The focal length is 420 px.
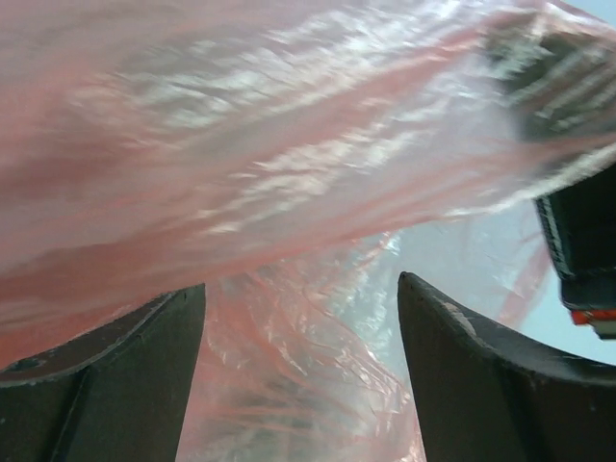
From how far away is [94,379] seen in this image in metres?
0.070

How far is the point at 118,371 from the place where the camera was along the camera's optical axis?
0.080 metres

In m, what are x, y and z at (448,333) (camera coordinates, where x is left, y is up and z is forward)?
(-0.032, -0.024, 0.096)

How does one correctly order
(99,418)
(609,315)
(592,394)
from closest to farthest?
(592,394)
(99,418)
(609,315)

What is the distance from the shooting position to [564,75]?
0.344 ft

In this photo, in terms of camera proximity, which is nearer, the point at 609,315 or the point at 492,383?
the point at 492,383

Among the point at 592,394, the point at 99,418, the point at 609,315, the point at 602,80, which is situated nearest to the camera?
the point at 592,394

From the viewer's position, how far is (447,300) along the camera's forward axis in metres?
0.115

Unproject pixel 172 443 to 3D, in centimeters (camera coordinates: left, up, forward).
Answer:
(3.7, -5.7, 11.1)

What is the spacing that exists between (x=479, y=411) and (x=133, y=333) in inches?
2.90

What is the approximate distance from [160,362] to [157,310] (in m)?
0.014

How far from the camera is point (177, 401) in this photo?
0.375 ft

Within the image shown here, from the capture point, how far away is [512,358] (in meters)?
0.076

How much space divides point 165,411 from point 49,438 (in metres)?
0.050

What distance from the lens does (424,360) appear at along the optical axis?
0.376ft

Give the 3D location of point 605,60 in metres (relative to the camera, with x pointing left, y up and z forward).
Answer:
(-0.072, 0.041, 0.100)

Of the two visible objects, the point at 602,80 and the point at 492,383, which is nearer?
the point at 492,383

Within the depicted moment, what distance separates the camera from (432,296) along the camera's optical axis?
117mm

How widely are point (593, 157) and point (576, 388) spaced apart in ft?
0.278

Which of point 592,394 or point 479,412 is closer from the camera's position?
point 592,394

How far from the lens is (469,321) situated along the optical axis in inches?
3.88

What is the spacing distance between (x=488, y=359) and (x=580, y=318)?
7.4 centimetres

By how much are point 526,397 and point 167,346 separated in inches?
3.24
